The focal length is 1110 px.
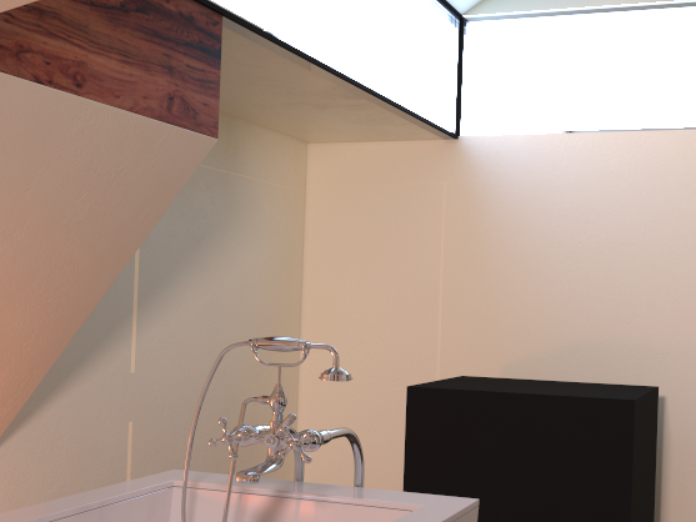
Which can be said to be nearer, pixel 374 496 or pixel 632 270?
pixel 374 496

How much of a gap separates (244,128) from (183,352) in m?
1.13

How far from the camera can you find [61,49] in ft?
8.25

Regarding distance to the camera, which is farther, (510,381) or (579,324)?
(579,324)

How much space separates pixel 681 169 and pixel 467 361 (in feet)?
4.40

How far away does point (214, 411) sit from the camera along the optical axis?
192 inches

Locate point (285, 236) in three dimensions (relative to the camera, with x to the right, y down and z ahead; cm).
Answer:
(-31, -12, 552)

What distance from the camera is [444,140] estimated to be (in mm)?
5487

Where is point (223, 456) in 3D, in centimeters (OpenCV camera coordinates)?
(-56, 88, 495)

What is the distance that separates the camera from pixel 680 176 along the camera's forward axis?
5.06 metres

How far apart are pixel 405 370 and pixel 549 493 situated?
1499 millimetres

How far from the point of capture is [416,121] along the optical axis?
196 inches

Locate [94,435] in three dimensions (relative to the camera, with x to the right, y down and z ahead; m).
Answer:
(-0.93, 0.64, 4.02)

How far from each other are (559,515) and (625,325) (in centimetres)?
130

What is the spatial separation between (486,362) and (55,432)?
2.28 m

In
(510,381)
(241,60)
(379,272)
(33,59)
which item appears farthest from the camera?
(379,272)

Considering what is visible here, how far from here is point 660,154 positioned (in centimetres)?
510

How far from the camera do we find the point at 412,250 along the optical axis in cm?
551

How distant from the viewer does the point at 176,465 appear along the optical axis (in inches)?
180

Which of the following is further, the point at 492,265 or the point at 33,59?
the point at 492,265

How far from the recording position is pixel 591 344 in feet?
17.0

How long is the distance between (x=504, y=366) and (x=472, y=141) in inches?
43.5

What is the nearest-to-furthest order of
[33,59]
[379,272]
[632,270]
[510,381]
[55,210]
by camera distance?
[33,59] < [55,210] < [510,381] < [632,270] < [379,272]
